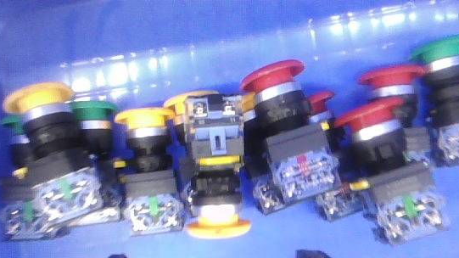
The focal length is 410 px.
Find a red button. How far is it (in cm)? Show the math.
Location: (275, 74)
Edge pixels: (240, 86), (302, 65)
Size in the image = √((302 - 240)² + (86 - 65)²) = 65 px
Real size ≈ 3.6 cm
Depth = focal length × real size / size in the image = 410 × 3.6 / 65 = 22.7 cm
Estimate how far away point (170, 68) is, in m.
0.289
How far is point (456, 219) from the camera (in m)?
0.276
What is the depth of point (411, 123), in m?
0.265
